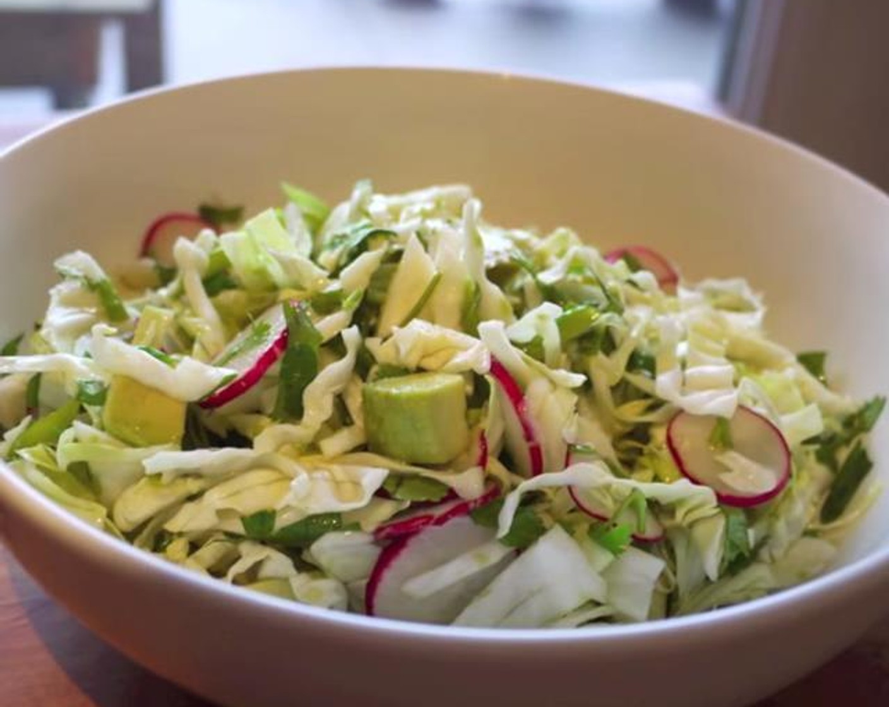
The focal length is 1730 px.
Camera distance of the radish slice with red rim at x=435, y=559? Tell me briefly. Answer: 39.7 centimeters, roughly.
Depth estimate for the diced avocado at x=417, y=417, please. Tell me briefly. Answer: 40.2 centimeters or so.
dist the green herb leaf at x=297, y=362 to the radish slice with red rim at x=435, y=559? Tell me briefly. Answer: Around 6.0 centimeters.
